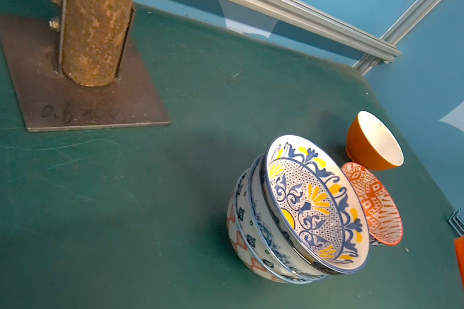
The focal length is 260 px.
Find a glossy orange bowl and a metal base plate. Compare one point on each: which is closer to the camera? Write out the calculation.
Glossy orange bowl: at (372, 147), depth ≈ 42.5 cm
Metal base plate: at (60, 105), depth ≈ 24.2 cm
Comparison: 24.2 < 42.5
Closer to the camera: metal base plate
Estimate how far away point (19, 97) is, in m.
0.23
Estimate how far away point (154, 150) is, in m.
0.27
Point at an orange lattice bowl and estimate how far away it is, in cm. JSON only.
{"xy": [380, 208], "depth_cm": 36.7}
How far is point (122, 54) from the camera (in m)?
0.26
